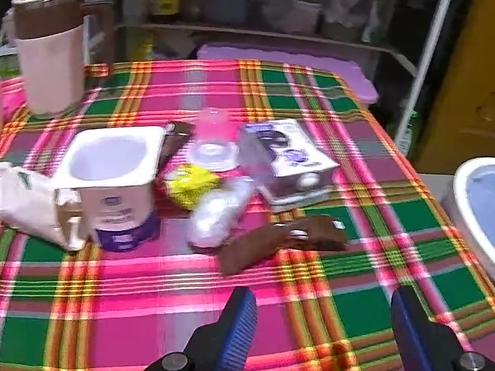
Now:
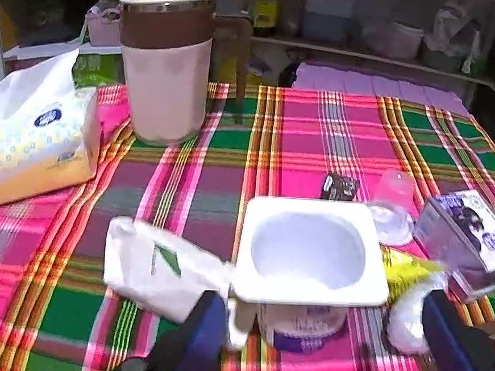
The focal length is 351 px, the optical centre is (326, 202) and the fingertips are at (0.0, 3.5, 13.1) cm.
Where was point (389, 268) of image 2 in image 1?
[187, 179]
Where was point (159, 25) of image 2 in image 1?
[42, 18]
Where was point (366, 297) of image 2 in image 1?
[134, 180]
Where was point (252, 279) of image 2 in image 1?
[64, 178]
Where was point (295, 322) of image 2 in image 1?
[102, 216]
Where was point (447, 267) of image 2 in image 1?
[254, 182]
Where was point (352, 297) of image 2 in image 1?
[124, 181]
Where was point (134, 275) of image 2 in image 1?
[7, 199]
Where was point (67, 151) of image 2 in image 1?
out of view
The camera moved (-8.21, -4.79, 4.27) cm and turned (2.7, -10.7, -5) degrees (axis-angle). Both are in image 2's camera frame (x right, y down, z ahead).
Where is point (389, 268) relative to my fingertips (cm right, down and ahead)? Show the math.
In image 1: (187, 179)
Lens distortion: too large to triangulate
Estimated depth ≈ 18.7 cm
Right of the camera = (x − centre x) × depth ÷ focal length = (389 − 326) × 18.7 ÷ 351 = 3.4 cm
Down from the camera = (y − centre y) × depth ÷ focal length = (268 − 202) × 18.7 ÷ 351 = 3.5 cm
From the fingertips = (right, down, depth) − fingertips = (3.4, 3.5, 18.7) − (0.0, 3.5, 13.1) = (3.4, 0.0, 5.6) cm
Would closing now pinch that exact spot? no
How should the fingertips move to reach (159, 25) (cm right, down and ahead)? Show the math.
In image 1: (42, 18)
Lens distortion: too large to triangulate
Estimated depth ≈ 22.4 cm
Right of the camera ≈ -12.9 cm
Down from the camera ≈ -13.8 cm
From the fingertips = (right, down, depth) − fingertips = (-12.9, -13.8, 22.4) − (0.0, 3.5, 13.1) = (-12.9, -17.3, 9.3) cm
Would closing now pinch that exact spot? no
